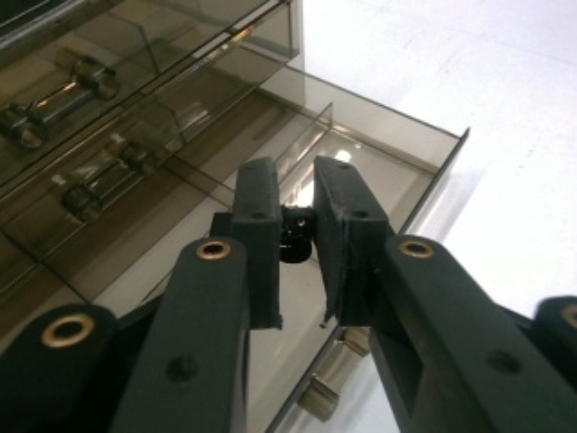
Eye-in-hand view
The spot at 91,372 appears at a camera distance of 5 cm.
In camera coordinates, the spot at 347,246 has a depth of 9 cm.
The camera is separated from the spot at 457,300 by 7 cm.
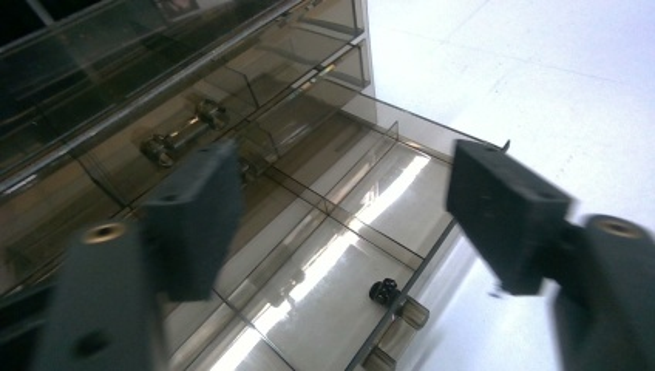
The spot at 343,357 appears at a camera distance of 22 cm.
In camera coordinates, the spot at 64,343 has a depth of 5 cm.
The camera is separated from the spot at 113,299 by 6 cm.
